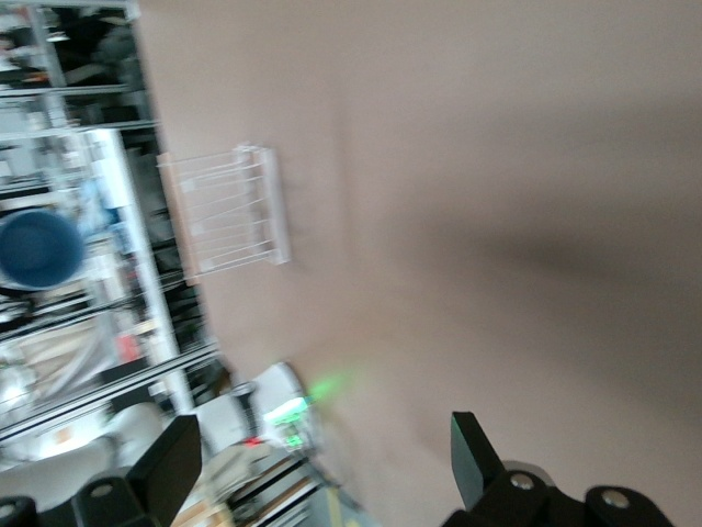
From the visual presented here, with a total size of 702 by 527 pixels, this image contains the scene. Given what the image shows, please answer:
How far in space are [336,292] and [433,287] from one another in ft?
0.813

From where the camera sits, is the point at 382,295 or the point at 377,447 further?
the point at 377,447

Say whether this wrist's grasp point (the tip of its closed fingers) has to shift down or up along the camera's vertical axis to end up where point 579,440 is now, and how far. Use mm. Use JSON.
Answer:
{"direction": "down", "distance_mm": 125}

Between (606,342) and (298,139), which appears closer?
(606,342)

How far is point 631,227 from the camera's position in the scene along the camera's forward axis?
348 millimetres

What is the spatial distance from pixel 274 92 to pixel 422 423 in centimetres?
60.6

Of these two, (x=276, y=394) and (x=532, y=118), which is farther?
(x=276, y=394)

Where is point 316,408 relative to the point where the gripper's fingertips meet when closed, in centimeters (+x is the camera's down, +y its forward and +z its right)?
(27.6, 82.8, -7.7)

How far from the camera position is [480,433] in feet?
0.428

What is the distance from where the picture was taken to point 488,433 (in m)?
0.548

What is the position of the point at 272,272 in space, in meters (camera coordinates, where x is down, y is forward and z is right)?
(0.017, 0.970, -0.185)

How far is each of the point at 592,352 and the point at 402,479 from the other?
1.599ft

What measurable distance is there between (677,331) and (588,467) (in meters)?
0.189

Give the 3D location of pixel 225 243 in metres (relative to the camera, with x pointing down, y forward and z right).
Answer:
(-0.050, 0.971, -0.294)

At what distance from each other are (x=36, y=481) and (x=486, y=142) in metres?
0.869

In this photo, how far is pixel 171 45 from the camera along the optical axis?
1097mm

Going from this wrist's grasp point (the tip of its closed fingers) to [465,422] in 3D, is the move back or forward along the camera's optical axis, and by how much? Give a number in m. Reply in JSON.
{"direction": "back", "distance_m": 0.028}

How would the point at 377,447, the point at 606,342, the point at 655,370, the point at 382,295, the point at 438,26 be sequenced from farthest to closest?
the point at 377,447 → the point at 382,295 → the point at 438,26 → the point at 606,342 → the point at 655,370

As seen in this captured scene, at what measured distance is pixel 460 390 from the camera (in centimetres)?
57.0

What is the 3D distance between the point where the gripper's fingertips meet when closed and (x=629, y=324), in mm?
326

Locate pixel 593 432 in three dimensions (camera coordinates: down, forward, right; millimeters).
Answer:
(169, 426, 244)

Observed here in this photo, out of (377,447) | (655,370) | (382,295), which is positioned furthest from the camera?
(377,447)

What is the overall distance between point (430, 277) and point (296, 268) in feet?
1.239

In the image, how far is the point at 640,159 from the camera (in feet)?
1.081

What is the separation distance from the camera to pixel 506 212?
0.439 m

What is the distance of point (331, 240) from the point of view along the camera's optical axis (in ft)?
2.383

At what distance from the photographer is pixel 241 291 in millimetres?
1183
